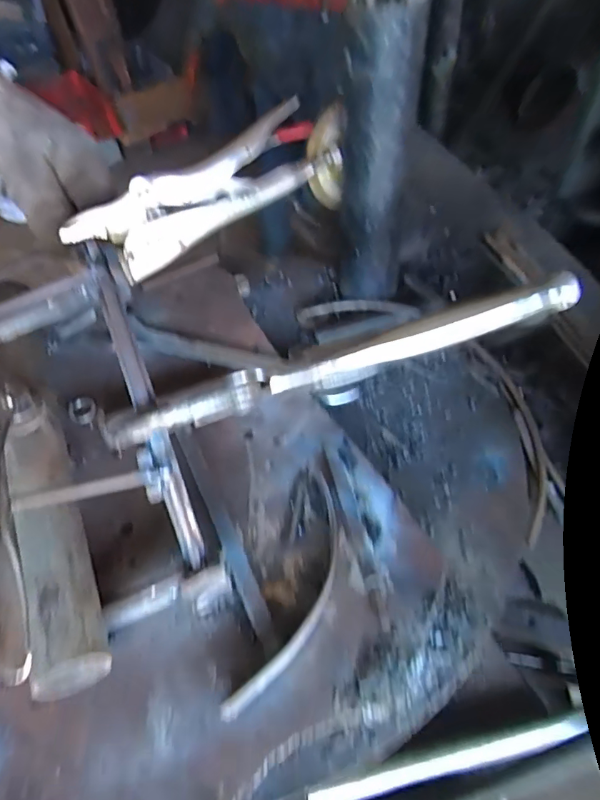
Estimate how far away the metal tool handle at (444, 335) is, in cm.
21.7
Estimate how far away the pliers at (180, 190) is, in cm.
31.5
